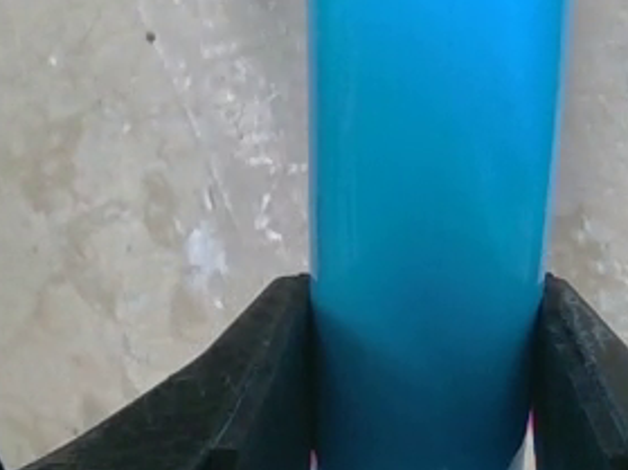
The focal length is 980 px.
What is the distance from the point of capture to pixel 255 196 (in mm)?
219

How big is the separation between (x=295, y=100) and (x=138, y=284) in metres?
0.060

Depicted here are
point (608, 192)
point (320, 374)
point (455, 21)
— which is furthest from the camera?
point (608, 192)

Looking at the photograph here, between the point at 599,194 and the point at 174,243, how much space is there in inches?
3.78

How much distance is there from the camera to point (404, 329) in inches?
4.74

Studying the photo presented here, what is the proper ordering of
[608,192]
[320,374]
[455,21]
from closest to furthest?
1. [455,21]
2. [320,374]
3. [608,192]

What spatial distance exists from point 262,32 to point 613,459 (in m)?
0.143

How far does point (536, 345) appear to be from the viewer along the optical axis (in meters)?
0.124

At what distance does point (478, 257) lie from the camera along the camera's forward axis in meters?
0.116

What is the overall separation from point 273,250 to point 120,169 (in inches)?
1.50

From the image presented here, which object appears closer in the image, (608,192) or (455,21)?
(455,21)

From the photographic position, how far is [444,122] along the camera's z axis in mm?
109

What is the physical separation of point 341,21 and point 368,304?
0.114 feet

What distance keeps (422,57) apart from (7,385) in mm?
179

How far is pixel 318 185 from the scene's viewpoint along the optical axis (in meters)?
0.124

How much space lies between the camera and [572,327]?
0.373 feet

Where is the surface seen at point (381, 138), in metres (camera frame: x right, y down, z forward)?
(0.008, -0.011, 0.112)

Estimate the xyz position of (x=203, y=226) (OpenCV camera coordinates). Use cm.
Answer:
(-2.4, -0.2, 22.5)

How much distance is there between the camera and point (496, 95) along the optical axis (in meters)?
0.109

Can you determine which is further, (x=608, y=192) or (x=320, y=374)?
(x=608, y=192)

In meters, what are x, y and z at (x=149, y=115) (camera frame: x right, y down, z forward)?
(-0.035, -0.026, 0.216)

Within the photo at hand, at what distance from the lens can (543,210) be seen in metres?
0.120
